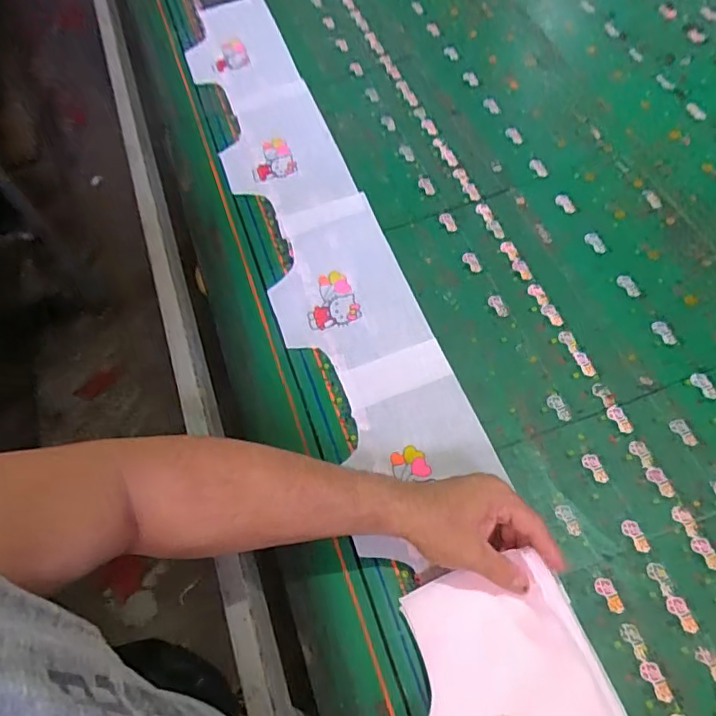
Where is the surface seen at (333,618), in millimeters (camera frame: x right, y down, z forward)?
(-22, 244, 507)

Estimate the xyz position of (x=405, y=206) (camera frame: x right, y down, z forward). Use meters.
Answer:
(0.070, -0.206, 0.812)

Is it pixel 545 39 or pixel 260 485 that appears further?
pixel 545 39

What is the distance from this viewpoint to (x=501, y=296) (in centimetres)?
68.9

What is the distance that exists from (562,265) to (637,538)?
1.162ft

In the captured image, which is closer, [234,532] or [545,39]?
[234,532]

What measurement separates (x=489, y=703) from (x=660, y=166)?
716mm

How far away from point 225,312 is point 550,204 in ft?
1.747

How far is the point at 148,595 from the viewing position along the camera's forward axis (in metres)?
1.502

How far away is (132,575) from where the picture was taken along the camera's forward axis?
154.1cm

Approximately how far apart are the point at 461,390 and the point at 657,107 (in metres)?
0.572

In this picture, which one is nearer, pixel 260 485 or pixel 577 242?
pixel 260 485

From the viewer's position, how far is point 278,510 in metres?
0.455

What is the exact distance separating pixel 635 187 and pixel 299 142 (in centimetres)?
49.5

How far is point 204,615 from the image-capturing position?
4.817 ft

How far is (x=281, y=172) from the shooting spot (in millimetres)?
900

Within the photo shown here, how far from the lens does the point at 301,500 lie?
1.516ft

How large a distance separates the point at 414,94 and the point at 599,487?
0.718m

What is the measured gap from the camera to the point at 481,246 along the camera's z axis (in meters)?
0.743

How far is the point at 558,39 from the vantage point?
38.69 inches

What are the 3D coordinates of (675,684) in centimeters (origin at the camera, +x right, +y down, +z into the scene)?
(26.8, 27.6, 42.7)

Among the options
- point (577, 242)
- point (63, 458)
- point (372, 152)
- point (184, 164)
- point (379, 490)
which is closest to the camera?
point (63, 458)

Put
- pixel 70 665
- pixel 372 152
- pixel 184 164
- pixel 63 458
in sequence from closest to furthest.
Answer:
pixel 70 665
pixel 63 458
pixel 372 152
pixel 184 164
